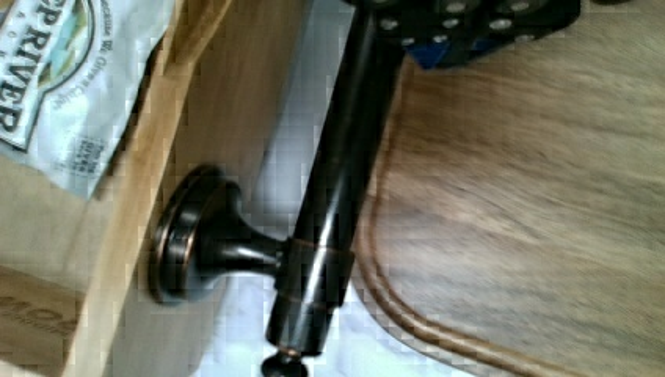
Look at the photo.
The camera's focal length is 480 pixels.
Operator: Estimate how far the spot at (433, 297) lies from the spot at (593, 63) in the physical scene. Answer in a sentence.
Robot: The distance is about 13.2cm.
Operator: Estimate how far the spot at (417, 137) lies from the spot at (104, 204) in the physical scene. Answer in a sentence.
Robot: The distance is about 15.9cm.
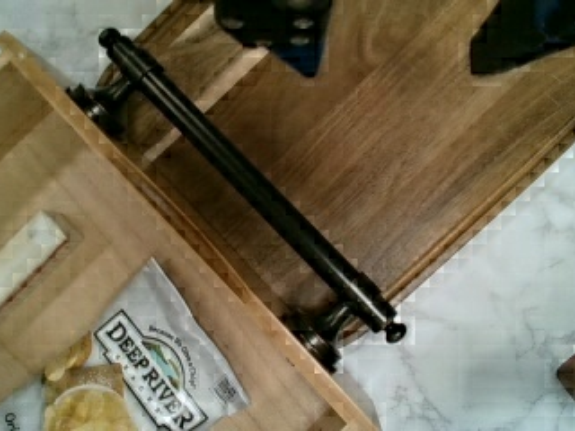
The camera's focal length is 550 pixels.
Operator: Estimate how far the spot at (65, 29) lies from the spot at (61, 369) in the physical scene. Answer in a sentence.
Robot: The distance is about 27.7cm.
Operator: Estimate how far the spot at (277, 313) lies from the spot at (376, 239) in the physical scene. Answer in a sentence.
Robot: The distance is about 11.4cm.
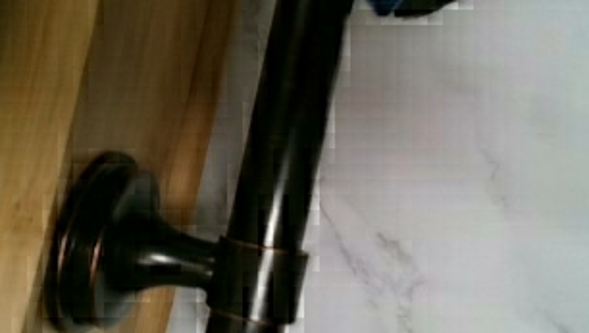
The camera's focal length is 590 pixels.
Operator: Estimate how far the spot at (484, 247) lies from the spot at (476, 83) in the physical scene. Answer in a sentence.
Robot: The distance is about 6.3cm.
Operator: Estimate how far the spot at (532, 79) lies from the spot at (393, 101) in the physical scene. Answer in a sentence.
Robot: The distance is about 5.4cm.
